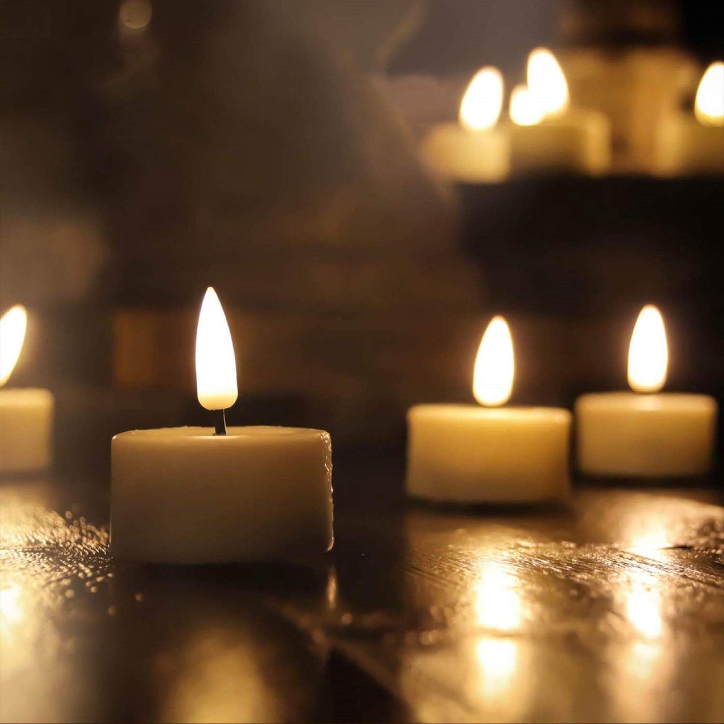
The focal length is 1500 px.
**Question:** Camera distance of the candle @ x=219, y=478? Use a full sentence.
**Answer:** The photo places the candle @ x=219, y=478 at a depth of 259 millimetres.

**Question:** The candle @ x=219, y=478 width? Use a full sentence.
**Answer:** The candle @ x=219, y=478 is approximately 38 millimetres in width.

